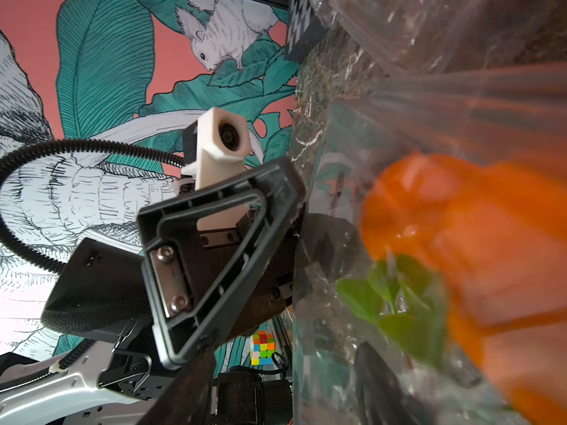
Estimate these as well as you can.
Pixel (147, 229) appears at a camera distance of 104 millimeters.
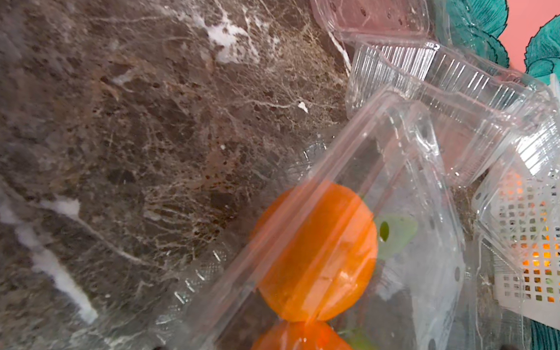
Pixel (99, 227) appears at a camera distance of 143 millimeters.
